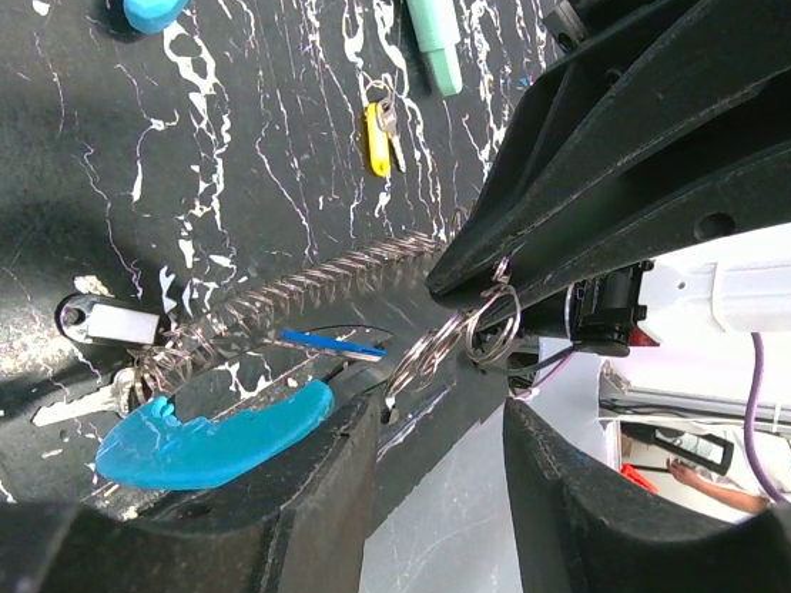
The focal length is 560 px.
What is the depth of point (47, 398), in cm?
23.2
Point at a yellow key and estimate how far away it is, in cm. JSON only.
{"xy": [378, 137], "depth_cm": 39.0}
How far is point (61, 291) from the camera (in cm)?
23.4
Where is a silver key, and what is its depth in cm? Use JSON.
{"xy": [71, 408], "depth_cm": 24.0}
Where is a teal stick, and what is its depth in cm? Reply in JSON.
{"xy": [435, 43], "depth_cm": 40.9}
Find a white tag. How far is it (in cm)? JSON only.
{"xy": [116, 327], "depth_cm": 25.0}
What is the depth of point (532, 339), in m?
0.65
